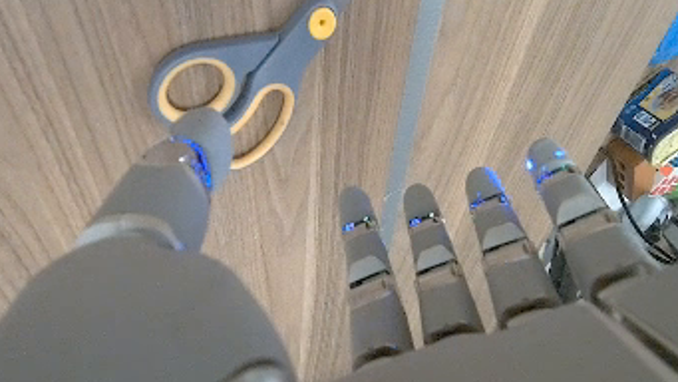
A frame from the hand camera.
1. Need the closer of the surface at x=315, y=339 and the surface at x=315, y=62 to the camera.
It looks like the surface at x=315, y=62 is nearer.
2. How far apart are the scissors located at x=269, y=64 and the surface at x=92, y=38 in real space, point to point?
Estimated: 8.9 cm.
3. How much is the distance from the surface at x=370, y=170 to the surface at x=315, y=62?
10.8 cm or so.
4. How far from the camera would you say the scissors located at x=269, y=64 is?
Close to 25.8 cm.
